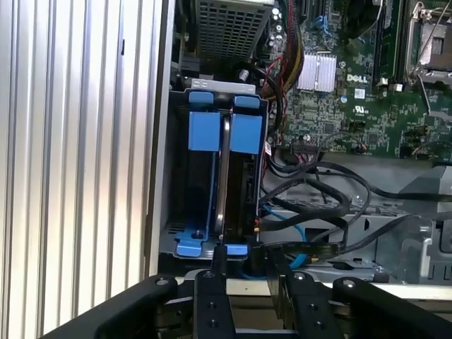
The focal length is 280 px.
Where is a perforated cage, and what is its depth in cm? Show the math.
Position in the image: (231, 25)
Endpoints: (198, 32), (261, 32)
Apparent size = 261 - 198 = 63 px
Physical size: about 5.1 cm
Depth = focal length * physical size / apparent size = 280 * 5.1 / 63 = 22.7 cm
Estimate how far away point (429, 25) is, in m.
0.34
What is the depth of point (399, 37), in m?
0.32
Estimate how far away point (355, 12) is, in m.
0.29
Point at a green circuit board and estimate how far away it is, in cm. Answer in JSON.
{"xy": [388, 116], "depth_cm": 34.5}
